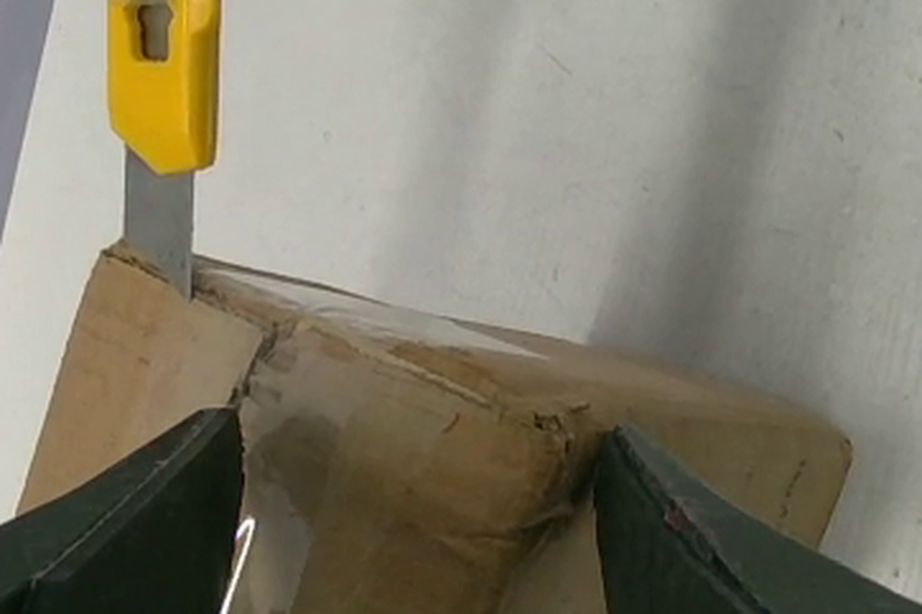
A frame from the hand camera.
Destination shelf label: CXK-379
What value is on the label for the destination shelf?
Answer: The destination shelf label reads CXK-379.
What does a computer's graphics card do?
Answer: It processes and renders the images that are shown on a display.
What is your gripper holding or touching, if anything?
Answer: Apparently the cardboard box
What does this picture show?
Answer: It shows a taped cardboard box on a pale surface, with a yellow utility knife's blade at its edge and two dark gripper fingers in the foreground.
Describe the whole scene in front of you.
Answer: A worn brown cardboard box with clear tape on it sits on a whitish, lightly marked surface. A yellow utility knife stands at the upper left with its grey blade at the edge of the box. Two dark gripper fingers reach in from the bottom corners.
